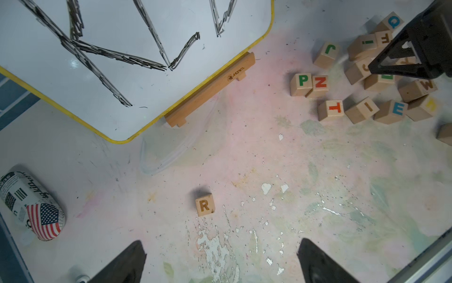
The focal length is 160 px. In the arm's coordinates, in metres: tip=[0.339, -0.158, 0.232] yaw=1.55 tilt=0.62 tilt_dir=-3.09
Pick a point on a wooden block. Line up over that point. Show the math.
Wooden block: at (391, 113)
Spot straight below the gripper: (226, 195)
Gap right in the image ≈ 0.296 m
Gap up in the image ≈ 0.139 m
Image right, in the arm's axes = (cos(yaw), sin(yaw)) = (cos(1.55), sin(1.55)) = (0.021, 1.000)
Image up, in the arm's axes = (-sin(yaw), cos(yaw)) = (-1.000, 0.021)
Move = gap right · image right + gap up · image up = 0.296 · (0.021, 1.000) + 0.139 · (-1.000, 0.021) = (-0.133, 0.299) m
Target = tip + move = (0.339, -0.158) + (-0.133, 0.299) = (0.206, 0.141) m
Length of the move = √((-0.133)² + 0.299²) = 0.327 m
Lined up to begin with (within 0.02 m)? 0.327 ≥ 0.02, so no
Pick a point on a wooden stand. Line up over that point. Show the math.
Wooden stand: at (234, 72)
Spot straight below the gripper: (226, 195)
Gap right in the image ≈ 0.017 m
Gap up in the image ≈ 0.205 m
Image right, in the arm's axes = (cos(yaw), sin(yaw)) = (cos(1.55), sin(1.55)) = (0.021, 1.000)
Image up, in the arm's axes = (-sin(yaw), cos(yaw)) = (-1.000, 0.021)
Move = gap right · image right + gap up · image up = 0.017 · (0.021, 1.000) + 0.205 · (-1.000, 0.021) = (-0.205, 0.021) m
Target = tip + move = (0.339, -0.158) + (-0.205, 0.021) = (0.134, -0.137) m
Length of the move = √((-0.205)² + 0.021²) = 0.206 m
Lined up to begin with (within 0.02 m)? 0.206 ≥ 0.02, so no
